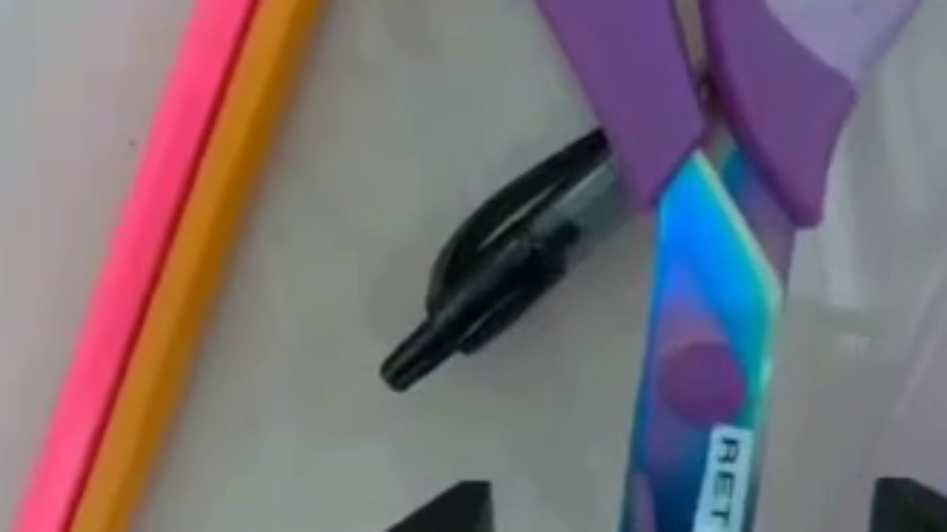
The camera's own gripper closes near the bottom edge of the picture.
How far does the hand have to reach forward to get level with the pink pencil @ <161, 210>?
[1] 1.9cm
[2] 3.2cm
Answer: 2
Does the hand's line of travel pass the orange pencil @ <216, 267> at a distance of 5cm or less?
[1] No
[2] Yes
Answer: 1
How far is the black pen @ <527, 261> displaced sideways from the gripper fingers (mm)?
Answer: left: 19mm
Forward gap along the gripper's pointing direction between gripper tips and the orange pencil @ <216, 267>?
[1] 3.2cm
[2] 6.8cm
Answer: 1
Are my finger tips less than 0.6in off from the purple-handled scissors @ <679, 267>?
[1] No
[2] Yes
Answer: 1
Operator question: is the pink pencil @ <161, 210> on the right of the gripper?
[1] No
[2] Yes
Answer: 1
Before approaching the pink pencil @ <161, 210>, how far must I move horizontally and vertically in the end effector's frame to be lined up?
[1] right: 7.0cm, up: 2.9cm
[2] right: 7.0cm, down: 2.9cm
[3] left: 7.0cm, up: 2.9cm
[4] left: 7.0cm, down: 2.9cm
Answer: 3
